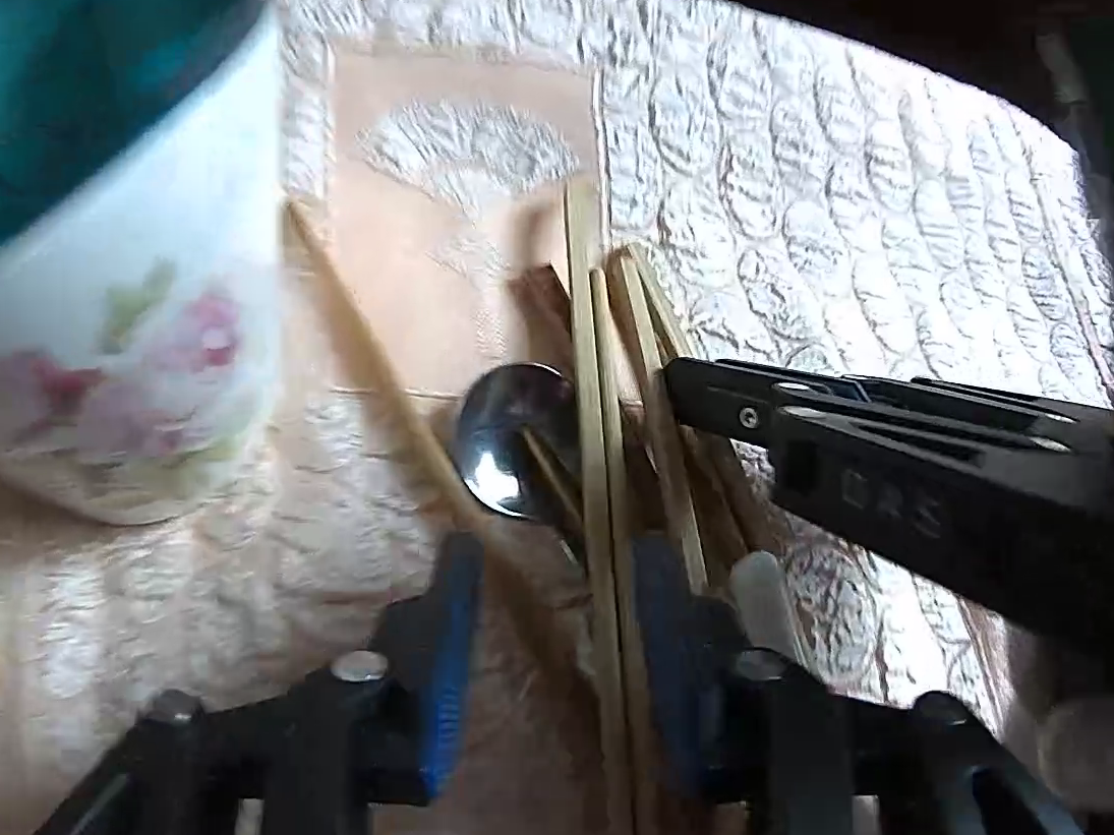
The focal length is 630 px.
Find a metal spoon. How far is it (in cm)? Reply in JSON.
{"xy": [512, 452], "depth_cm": 16.9}
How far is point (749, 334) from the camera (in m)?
0.21
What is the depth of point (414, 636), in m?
0.09
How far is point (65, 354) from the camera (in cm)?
7.0
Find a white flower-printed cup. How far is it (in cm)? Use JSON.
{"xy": [38, 258], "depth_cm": 5.6}
